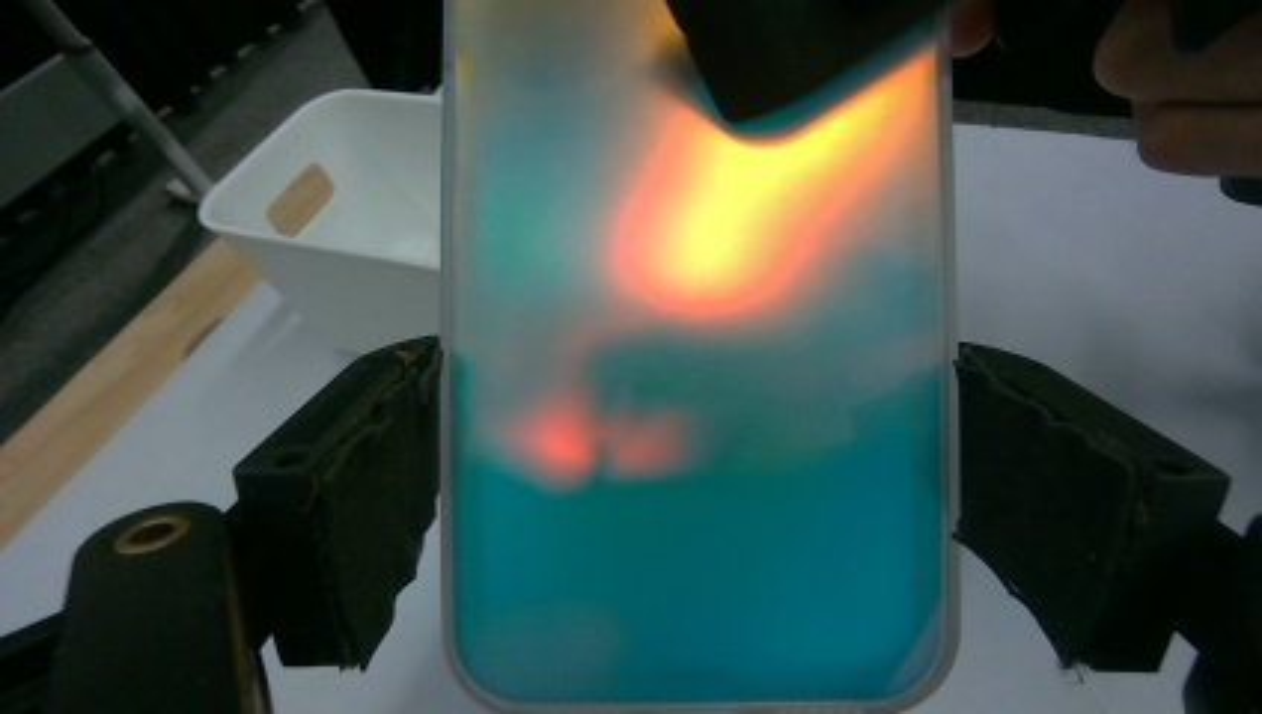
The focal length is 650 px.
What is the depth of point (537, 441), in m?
0.087
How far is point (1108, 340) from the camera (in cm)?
26.9
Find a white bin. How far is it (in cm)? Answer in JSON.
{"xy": [364, 168], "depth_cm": 33.4}
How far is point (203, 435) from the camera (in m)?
0.321
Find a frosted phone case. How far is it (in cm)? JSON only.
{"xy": [697, 316], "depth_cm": 8.8}
